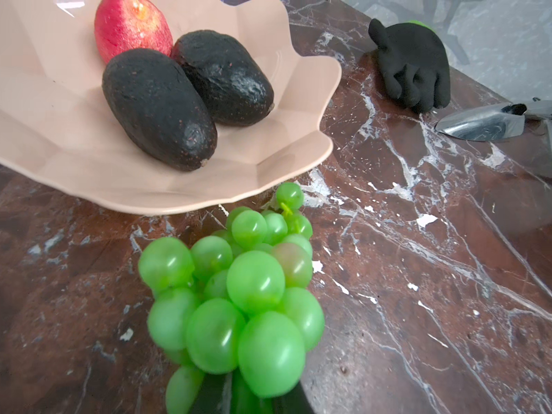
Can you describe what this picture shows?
A bunch of green grapes is at the gripper in front of a pale pink bowl with two dark avocados and a red fruit, on a brown marbled surface with a black glove and a shiny metal object nearby.
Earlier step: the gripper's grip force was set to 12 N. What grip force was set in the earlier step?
12 N
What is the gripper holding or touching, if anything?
The gripper appears to be holding a bunch of green grapes.
The metal scoop at [482, 121] or the point at [341, 333]: which one is farther away from the camera?
The metal scoop at [482, 121]
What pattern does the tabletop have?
Brown marble with pale veins
